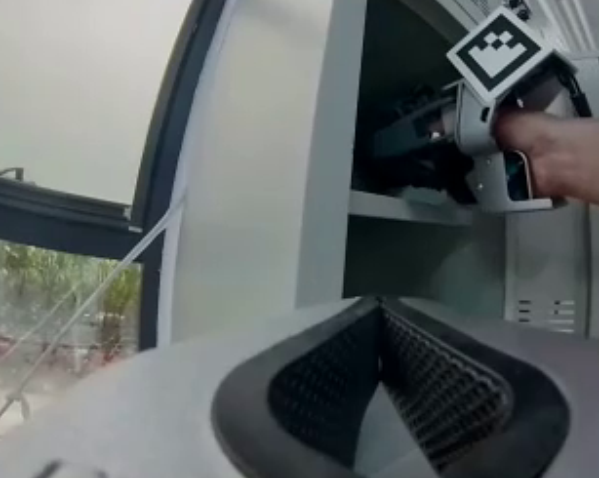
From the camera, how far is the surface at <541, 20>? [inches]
Roughly 18.2 inches from the viewpoint.
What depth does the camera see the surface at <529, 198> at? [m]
It's 0.169 meters away.
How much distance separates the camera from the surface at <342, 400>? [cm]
I'd estimate 9.8 centimeters.
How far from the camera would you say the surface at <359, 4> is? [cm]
Roughly 16.4 centimeters from the viewpoint.
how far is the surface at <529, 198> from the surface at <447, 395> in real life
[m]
My estimate is 0.168 meters.
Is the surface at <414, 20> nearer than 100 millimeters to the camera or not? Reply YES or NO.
NO
